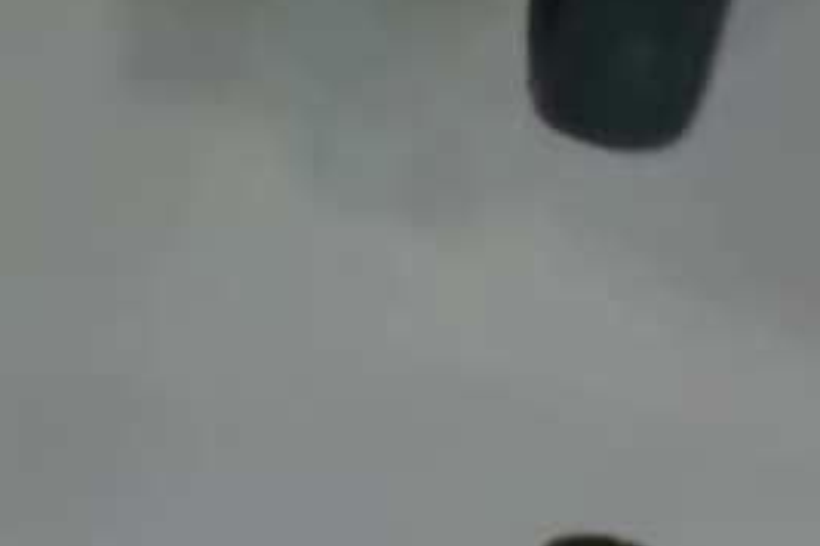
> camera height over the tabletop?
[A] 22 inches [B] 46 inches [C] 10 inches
C
